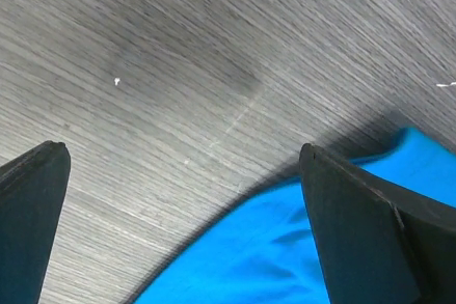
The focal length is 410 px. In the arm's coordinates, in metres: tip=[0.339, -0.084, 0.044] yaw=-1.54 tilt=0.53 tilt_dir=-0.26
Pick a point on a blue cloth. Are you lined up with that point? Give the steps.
Blue cloth: at (245, 288)
Spot straight below the gripper: (171, 121)
Error right in the picture ≈ 0.039 m
Error up in the picture ≈ -0.103 m
Picture right, in the arm's axes = (cos(yaw), sin(yaw)) = (cos(-1.54), sin(-1.54)) = (0.031, -1.000)
Picture up, in the arm's axes = (-sin(yaw), cos(yaw)) = (1.000, 0.031)
Move = error right × picture right + error up × picture up = 0.039 × (0.031, -1.000) + (-0.103) × (1.000, 0.031) = (-0.102, -0.042) m
Goal = tip + move = (0.339, -0.084) + (-0.102, -0.042) = (0.237, -0.126) m
Length of the move = √((-0.102)² + (-0.042)²) = 0.110 m
Lined up (within 0.02 m)? 0.110 ≥ 0.02, so no
